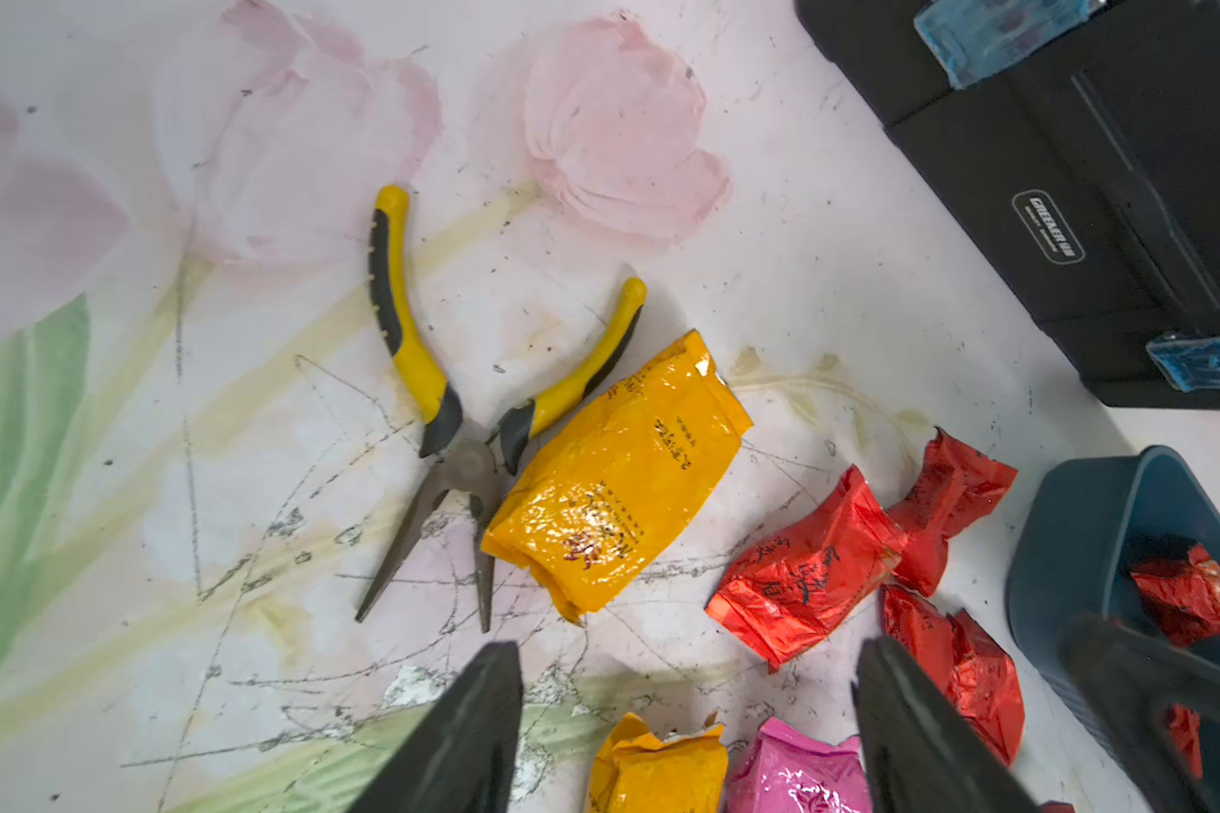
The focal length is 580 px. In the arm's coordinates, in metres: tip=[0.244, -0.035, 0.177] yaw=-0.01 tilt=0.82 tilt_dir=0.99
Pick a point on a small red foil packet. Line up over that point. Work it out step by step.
Small red foil packet: at (806, 576)
Where the gripper would land: (504, 564)
Gap right in the picture ≈ 0.133 m
Gap up in the picture ≈ -0.014 m
Picture right, in the arm's axes = (cos(yaw), sin(yaw)) = (cos(-0.01), sin(-0.01)) = (1.000, -0.010)
Picture up, in the arm's axes = (-sin(yaw), cos(yaw)) = (0.010, 1.000)
Move = gap right * picture right + gap up * picture up = 0.133 * (1.000, -0.010) + (-0.014) * (0.010, 1.000) = (0.133, -0.015) m
Goal = tip + move = (0.244, -0.035) + (0.133, -0.015) = (0.377, -0.050) m
Distance to move = sqrt(0.133^2 + (-0.015)^2) = 0.134 m
Lined up before the move (within 0.02 m)? 0.134 >= 0.02, so no
